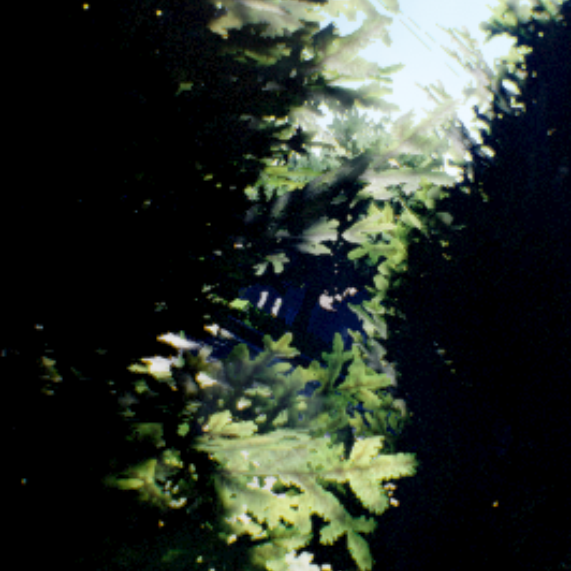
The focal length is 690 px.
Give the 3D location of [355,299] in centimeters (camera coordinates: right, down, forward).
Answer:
(498, 93, 4776)

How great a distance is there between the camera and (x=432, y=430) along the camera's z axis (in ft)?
24.1

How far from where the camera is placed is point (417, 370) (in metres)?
7.40

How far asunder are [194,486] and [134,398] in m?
0.97

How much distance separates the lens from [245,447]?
3.67 metres

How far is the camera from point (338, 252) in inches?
1478

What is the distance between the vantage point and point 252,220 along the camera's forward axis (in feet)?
12.6

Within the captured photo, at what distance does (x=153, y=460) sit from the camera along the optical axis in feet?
13.0

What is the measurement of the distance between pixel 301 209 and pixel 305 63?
828 mm

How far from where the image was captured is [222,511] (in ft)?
12.4

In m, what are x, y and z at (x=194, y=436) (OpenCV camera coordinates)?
(-0.44, 0.74, 3.45)

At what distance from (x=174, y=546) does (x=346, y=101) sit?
2051mm

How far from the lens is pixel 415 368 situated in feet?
24.2

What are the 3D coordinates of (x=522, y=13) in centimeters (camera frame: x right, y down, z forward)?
(272, -309, 756)

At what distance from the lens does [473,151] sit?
7.44 metres
